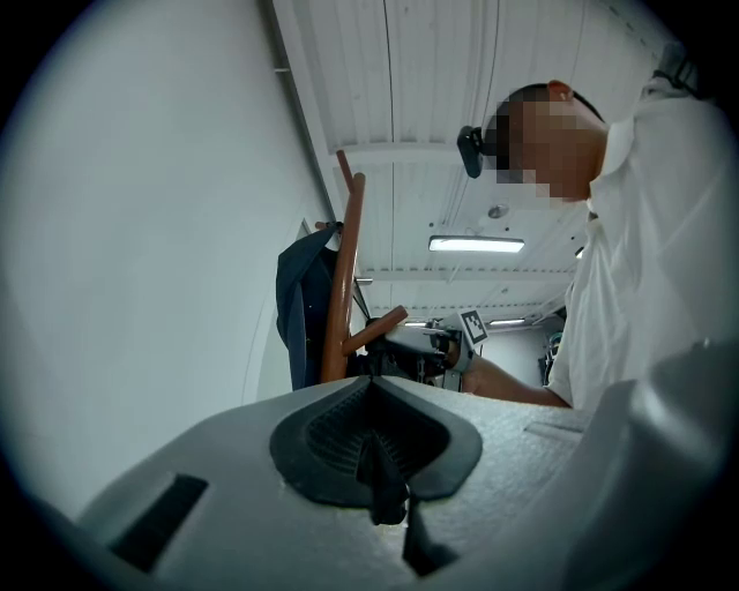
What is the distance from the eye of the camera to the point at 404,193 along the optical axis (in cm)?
160.5

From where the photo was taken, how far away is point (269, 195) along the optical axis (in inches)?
31.37

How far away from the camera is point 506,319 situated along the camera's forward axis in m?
4.205

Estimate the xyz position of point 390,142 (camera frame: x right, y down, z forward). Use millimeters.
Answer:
(169, -1215, 1155)

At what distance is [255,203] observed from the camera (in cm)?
70.1

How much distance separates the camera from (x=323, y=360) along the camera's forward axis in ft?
0.637

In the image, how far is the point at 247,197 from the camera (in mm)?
642

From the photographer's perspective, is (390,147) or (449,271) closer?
(390,147)

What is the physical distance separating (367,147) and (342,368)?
1541mm

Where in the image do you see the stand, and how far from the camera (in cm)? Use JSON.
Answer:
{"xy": [343, 289], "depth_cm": 23.9}

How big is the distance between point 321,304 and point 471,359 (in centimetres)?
22.8

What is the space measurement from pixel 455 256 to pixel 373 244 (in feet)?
4.072

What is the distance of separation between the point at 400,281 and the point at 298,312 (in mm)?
2697

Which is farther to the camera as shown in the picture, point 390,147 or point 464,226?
point 464,226

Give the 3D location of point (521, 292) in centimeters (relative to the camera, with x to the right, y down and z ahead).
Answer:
(344.7, 1.4, 325.0)

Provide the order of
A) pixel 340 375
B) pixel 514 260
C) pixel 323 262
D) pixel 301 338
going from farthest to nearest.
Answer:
pixel 514 260 → pixel 323 262 → pixel 340 375 → pixel 301 338

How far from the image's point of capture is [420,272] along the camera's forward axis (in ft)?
9.220

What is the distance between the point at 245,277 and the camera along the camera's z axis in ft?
2.219
